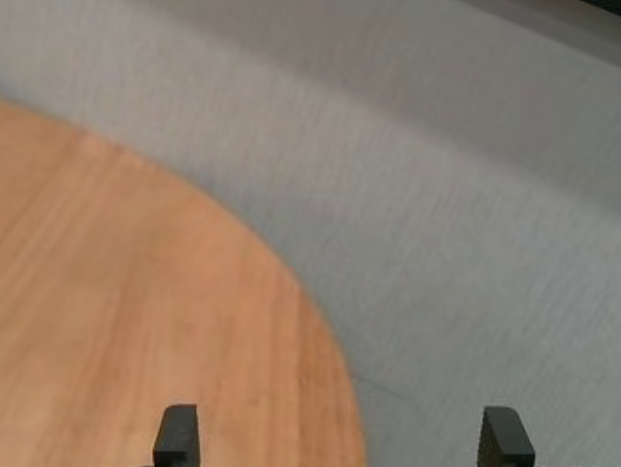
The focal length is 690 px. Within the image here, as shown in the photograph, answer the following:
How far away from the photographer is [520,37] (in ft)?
1.56

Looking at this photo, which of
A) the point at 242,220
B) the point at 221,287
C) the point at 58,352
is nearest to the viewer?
the point at 58,352

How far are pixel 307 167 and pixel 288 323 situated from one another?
154 millimetres

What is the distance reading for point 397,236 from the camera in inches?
21.64

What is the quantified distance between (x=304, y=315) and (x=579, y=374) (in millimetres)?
250

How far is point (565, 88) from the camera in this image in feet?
1.57

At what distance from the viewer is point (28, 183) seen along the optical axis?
47.7cm

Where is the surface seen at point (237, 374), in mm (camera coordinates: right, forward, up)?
(-40, 377, -77)

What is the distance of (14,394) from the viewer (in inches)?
12.33

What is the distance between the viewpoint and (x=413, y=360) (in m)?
0.59

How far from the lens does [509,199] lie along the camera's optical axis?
0.52 metres

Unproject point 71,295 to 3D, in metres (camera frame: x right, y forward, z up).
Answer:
(-0.135, 0.387, -0.035)

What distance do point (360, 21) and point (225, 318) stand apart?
233 millimetres

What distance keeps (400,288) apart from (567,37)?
0.22m

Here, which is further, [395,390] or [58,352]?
[395,390]

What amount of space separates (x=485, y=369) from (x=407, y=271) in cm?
10.7

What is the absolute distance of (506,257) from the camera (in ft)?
1.75

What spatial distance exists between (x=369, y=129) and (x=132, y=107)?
196 millimetres

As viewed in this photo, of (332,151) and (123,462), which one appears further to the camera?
(332,151)

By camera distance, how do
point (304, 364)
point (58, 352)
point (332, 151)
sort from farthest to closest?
1. point (332, 151)
2. point (304, 364)
3. point (58, 352)

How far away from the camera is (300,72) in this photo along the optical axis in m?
0.52

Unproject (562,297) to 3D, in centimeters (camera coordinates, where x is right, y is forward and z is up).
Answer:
(19.3, 53.5, -4.9)
